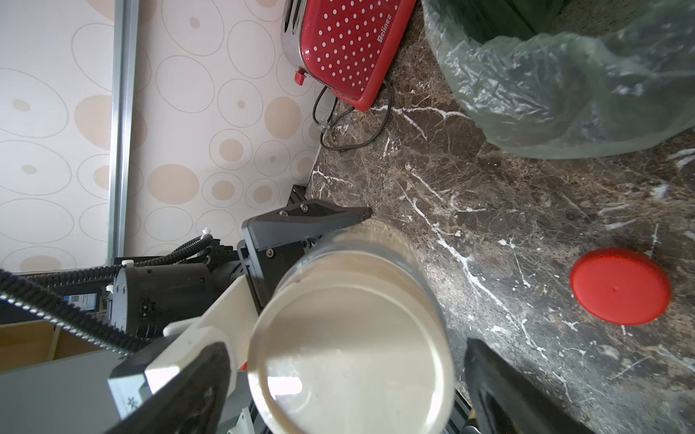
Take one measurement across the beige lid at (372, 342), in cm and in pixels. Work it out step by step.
Actual size ≈ 7.2 cm
Opposite edges: (251, 342), (446, 342)
Apparent size = 446 - 251 = 195 px
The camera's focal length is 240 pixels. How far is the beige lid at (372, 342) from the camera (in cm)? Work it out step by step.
Distance from the camera = focal length × actual size / apparent size = 240 × 7.2 / 195 = 8.9 cm
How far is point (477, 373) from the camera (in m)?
0.084
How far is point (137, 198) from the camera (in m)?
0.572
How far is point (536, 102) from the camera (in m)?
0.130
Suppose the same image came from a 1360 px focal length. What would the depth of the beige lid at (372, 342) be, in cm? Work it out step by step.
Distance from the camera = focal length × actual size / apparent size = 1360 × 7.2 / 195 = 50.2 cm
